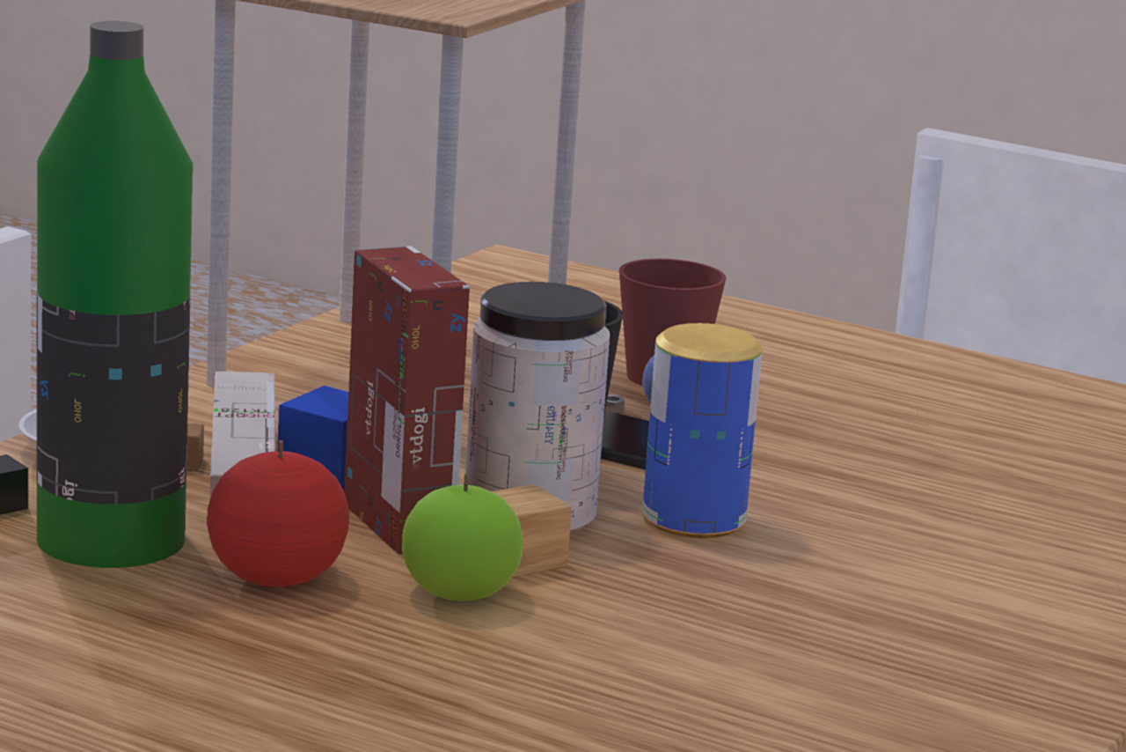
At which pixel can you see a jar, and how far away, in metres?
[539, 393], 1.586 metres

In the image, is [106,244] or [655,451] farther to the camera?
[655,451]

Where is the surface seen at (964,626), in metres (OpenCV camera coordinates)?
(0.235, 0.146, 1.537)

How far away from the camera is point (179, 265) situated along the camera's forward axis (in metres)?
1.504

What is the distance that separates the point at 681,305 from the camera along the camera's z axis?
1877 mm

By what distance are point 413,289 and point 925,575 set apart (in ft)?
1.185

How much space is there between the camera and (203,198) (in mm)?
5327

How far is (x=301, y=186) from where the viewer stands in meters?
5.194

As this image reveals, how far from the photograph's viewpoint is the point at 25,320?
3.335 meters

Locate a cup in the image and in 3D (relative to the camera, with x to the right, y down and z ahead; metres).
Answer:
(663,303), at (0.072, -0.052, 1.876)

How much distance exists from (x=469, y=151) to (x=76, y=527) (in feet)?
11.422

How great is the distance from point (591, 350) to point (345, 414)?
6.96 inches

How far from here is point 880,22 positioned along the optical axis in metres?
4.481

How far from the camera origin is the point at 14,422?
3358 millimetres

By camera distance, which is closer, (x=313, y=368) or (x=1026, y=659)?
(x=1026, y=659)

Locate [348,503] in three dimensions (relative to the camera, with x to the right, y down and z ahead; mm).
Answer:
(-134, 80, 1646)

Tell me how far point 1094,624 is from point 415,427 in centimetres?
41.8

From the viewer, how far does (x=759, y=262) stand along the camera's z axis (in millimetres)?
4714
